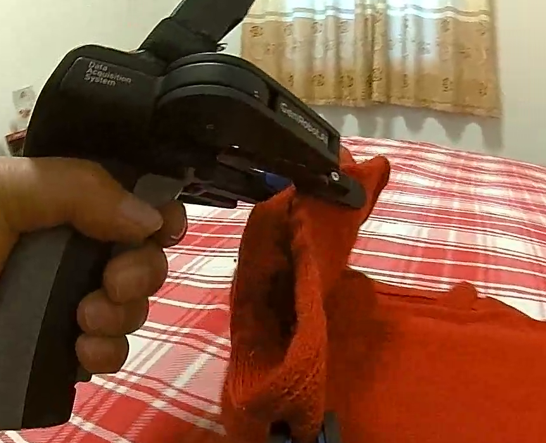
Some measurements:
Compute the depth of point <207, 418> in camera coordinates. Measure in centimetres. 22.9 cm.
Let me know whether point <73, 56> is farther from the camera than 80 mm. Yep.
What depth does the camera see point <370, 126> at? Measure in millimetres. 2189 mm.
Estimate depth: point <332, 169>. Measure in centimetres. 17.1 cm.
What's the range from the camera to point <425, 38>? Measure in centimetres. 184.0 cm.
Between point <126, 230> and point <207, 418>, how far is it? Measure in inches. 6.3 in.
